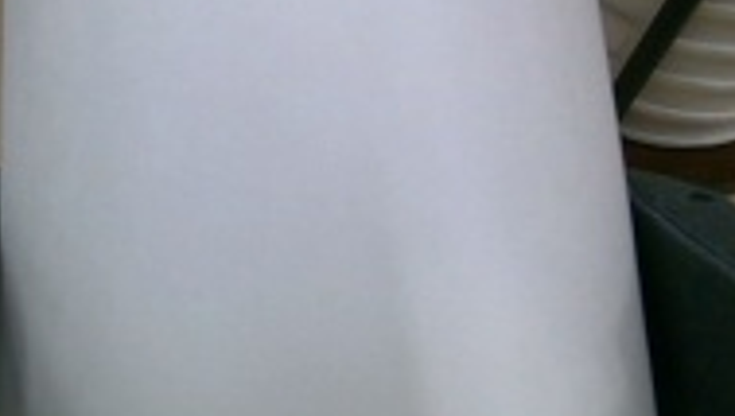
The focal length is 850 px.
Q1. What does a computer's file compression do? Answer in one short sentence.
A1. It makes files take up less storage space.

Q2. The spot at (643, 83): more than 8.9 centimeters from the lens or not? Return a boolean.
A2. true

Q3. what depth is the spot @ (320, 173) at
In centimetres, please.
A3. 7.1 centimeters.

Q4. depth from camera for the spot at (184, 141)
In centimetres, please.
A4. Looks like 7.0 centimeters.

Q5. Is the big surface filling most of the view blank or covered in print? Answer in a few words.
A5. It looks blank

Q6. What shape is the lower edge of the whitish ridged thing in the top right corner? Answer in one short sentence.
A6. Its lower edge is curved.

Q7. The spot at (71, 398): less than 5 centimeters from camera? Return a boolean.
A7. false

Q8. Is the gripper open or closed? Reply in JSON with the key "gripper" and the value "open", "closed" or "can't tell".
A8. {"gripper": "can't tell"}

